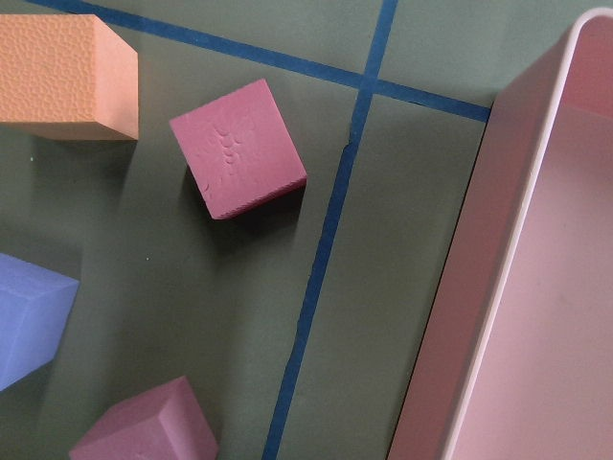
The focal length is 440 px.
Would the resting block located at (235, 141) make it through a 2 cm-wide passage?
Answer:
no
camera to the resting block located at (235, 141) distance pls
Reply in plain English.
Answer:
I'd estimate 24.1 cm.
Estimate the true distance between the resting block located at (235, 141) and the pink tray located at (511, 382). Reply in plain English.
Answer:
approx 24.7 cm
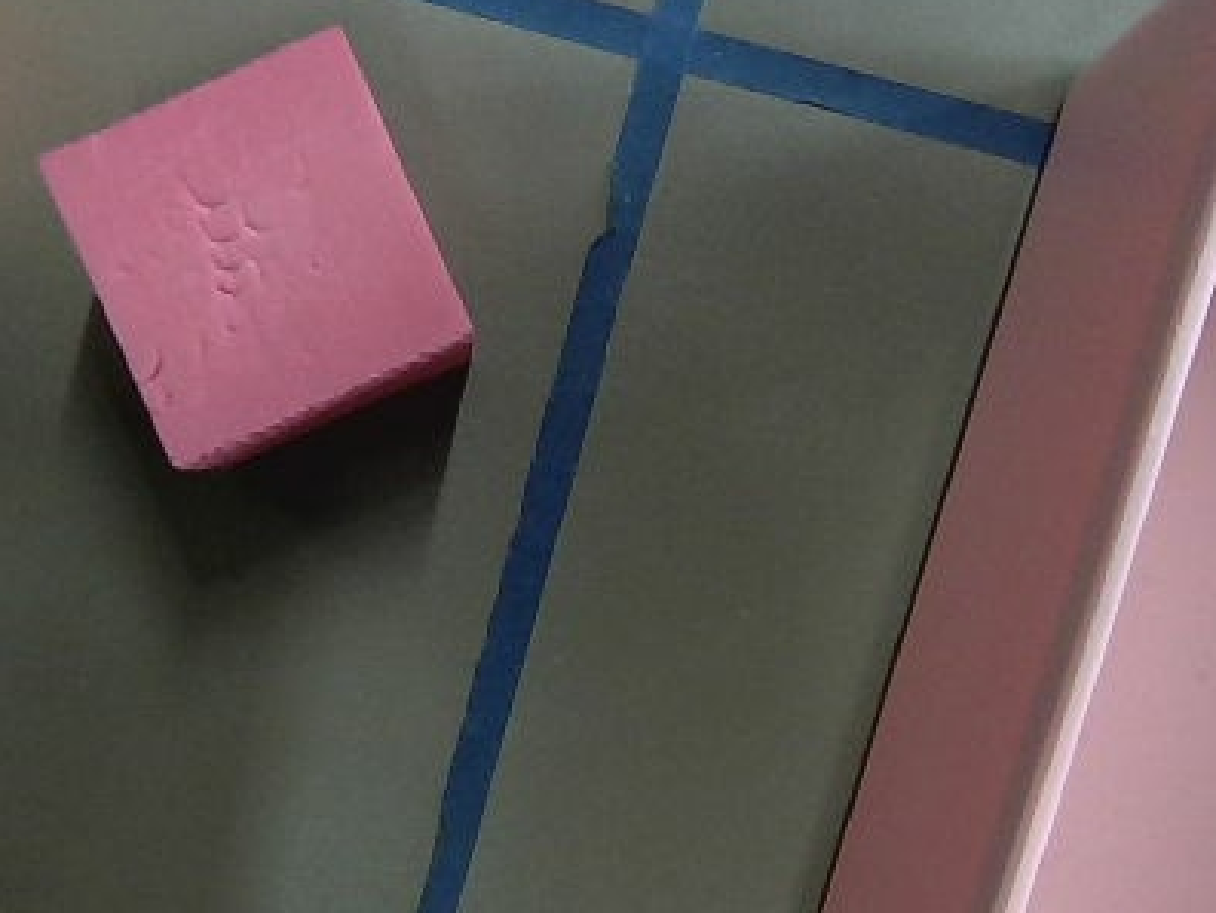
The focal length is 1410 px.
camera to the resting block located at (246, 222) distance pls
Reply in plain English.
Answer:
I'd estimate 24.4 cm.
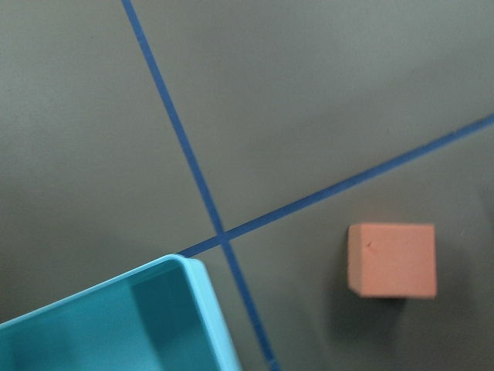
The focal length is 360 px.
camera to the block distance pls
Reply in plain English.
Answer:
I'd estimate 30.8 cm.
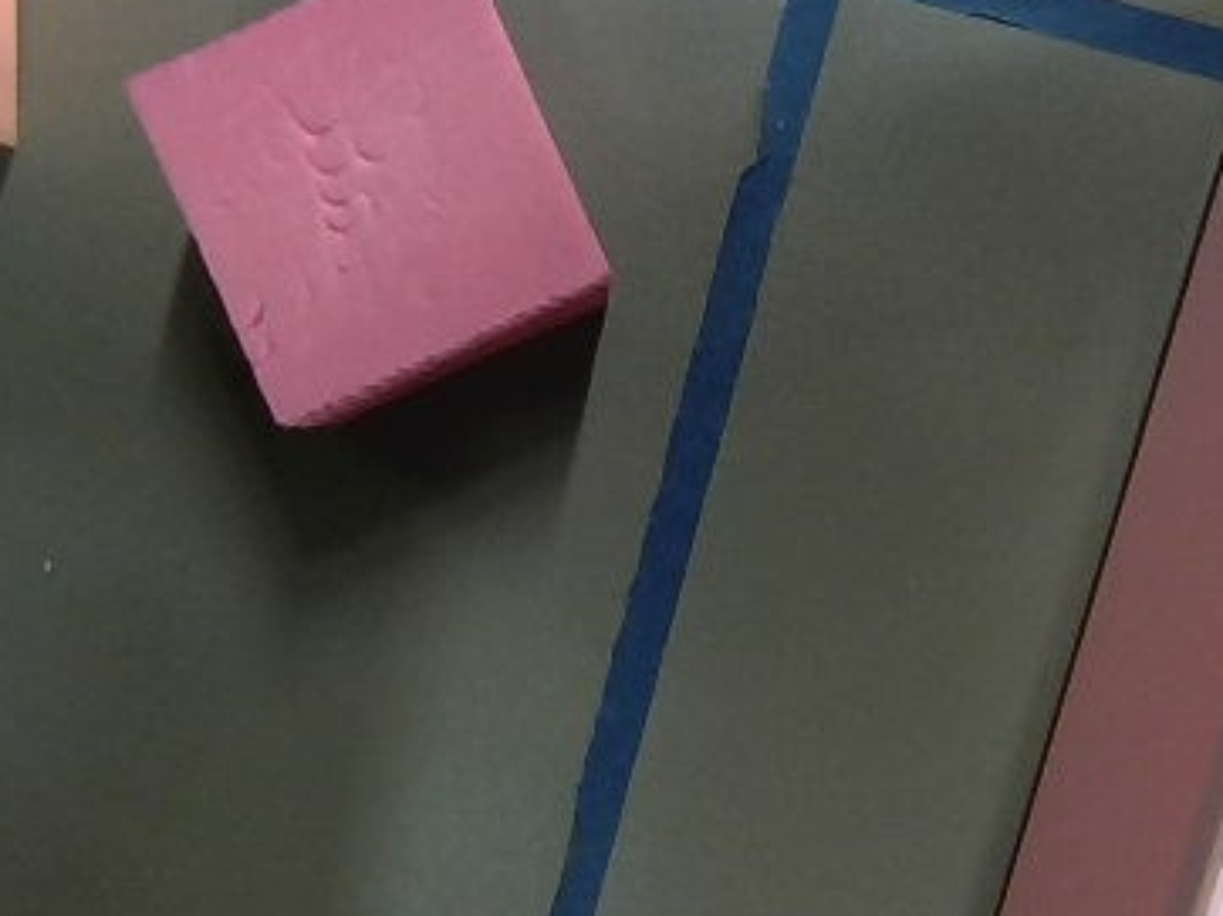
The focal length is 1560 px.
camera to the resting block located at (356, 150) distance pls
Reply in plain English.
Answer:
I'd estimate 24.1 cm.
